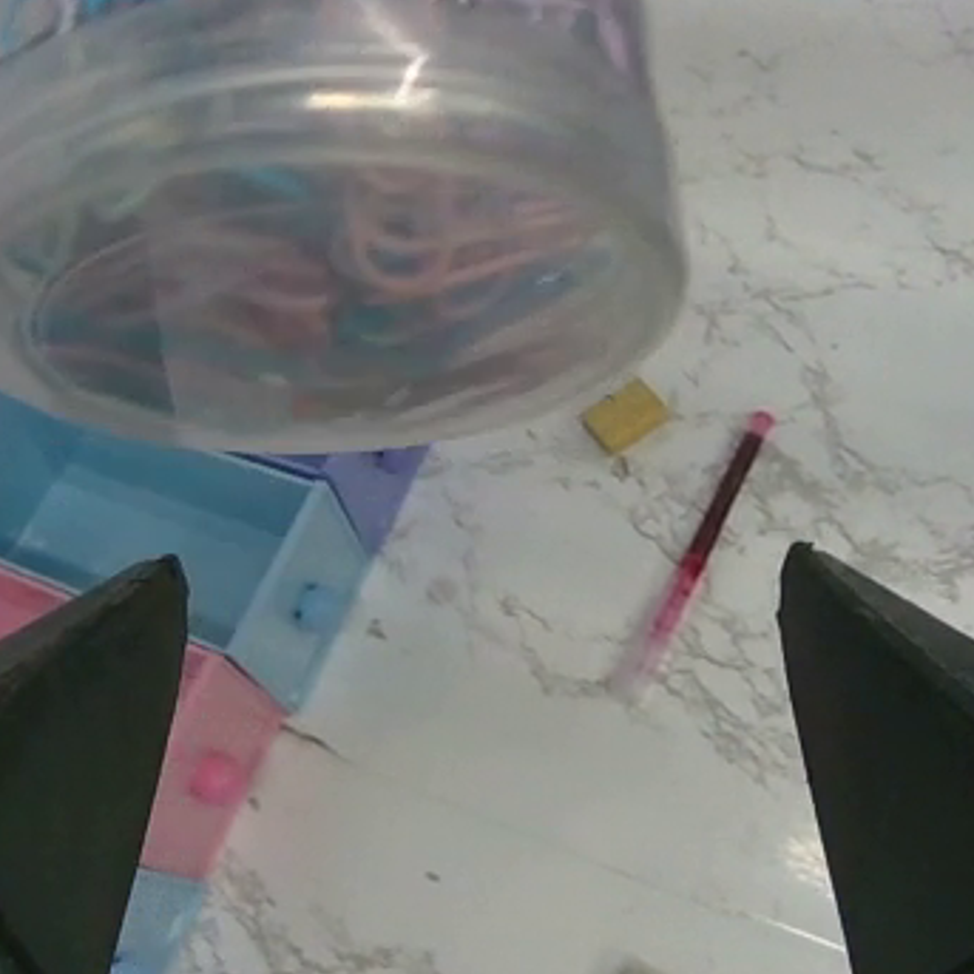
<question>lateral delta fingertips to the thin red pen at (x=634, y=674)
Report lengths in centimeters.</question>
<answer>Maybe 6.0 centimeters right.</answer>
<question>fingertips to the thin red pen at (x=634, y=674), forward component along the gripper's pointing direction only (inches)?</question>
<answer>5.2 inches or so.</answer>
